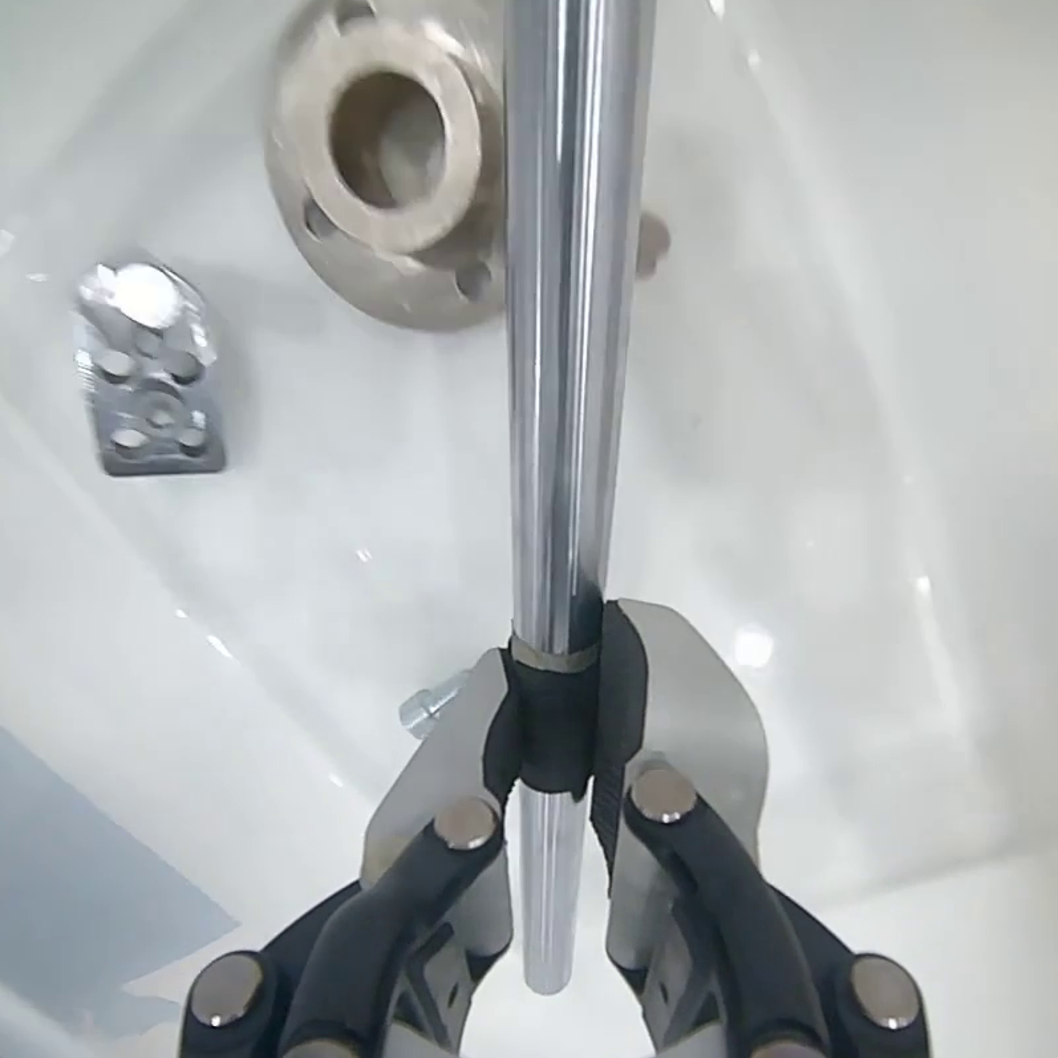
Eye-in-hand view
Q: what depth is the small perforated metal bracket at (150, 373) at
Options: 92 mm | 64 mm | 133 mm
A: 133 mm
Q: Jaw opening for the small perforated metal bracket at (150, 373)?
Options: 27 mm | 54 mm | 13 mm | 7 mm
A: 27 mm
